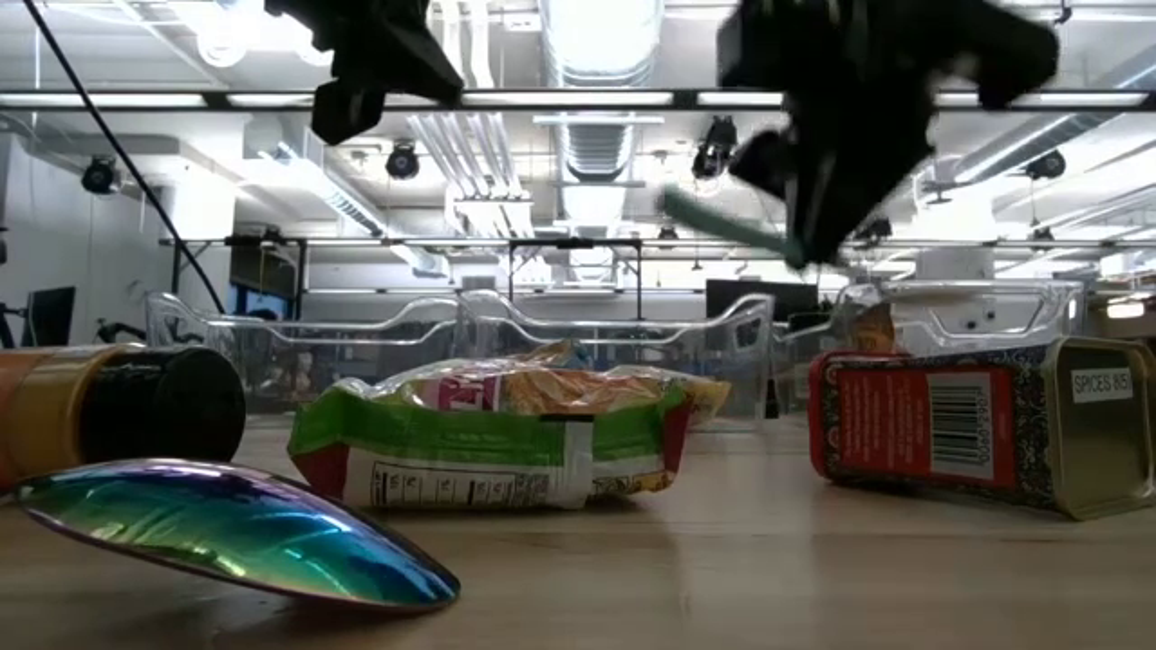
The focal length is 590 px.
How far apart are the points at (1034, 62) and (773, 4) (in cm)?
11.2
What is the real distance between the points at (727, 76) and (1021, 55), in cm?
13.6
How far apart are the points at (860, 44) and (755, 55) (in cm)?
5.1
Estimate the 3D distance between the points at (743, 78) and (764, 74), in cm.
1.2
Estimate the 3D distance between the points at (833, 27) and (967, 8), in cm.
7.4
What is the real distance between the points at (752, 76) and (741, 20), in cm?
3.4
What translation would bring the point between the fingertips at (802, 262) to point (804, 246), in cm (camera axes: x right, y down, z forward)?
-0.2, -0.8, -0.8
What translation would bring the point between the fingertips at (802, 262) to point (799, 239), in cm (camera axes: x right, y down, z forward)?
0.0, -1.3, 0.5
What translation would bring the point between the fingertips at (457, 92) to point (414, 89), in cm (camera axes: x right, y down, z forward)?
-3.0, -0.1, -0.3
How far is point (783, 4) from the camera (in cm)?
28.1
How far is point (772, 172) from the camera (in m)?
0.399
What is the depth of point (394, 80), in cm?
41.1
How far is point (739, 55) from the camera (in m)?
0.301
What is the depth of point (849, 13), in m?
0.301
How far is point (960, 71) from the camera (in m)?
0.268
